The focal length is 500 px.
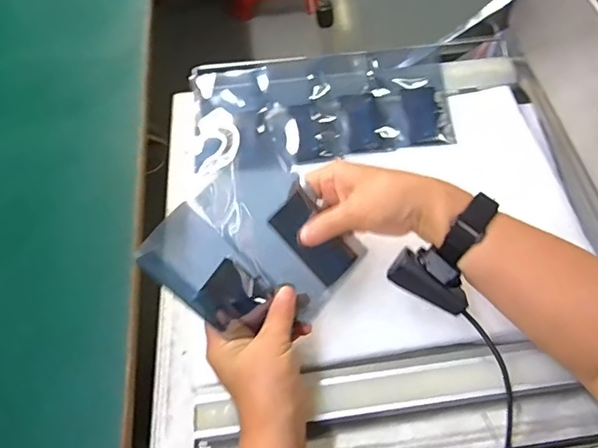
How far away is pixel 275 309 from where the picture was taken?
0.411 meters

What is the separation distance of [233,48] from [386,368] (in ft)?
5.490

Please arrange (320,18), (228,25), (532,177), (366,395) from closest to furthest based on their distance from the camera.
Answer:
(366,395) → (532,177) → (320,18) → (228,25)

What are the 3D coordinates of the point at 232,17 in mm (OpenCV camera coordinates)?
(-248, -778, 1895)

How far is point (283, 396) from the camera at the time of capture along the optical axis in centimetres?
37.2

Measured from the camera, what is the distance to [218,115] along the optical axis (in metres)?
0.621

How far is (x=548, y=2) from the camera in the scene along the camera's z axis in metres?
0.536

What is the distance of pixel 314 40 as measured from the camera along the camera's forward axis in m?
1.312

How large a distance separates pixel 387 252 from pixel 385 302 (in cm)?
4.8

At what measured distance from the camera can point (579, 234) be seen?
493mm

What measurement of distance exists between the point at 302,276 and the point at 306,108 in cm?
25.9

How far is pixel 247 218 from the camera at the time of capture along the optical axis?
427 mm

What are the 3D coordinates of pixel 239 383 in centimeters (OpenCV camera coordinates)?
(-4.4, 12.0, 37.9)

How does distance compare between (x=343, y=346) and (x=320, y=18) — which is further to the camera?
(x=320, y=18)

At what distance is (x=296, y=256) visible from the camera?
1.441ft

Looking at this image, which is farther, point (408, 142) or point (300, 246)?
point (408, 142)

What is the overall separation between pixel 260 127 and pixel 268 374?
329mm

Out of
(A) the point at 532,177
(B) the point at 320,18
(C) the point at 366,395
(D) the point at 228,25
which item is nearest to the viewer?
(C) the point at 366,395

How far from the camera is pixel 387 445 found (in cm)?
43.3

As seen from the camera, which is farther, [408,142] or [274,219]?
[408,142]

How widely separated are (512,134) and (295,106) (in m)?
0.264

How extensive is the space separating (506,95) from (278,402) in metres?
0.459

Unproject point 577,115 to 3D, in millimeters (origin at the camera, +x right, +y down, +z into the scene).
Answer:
(288, -113, 498)
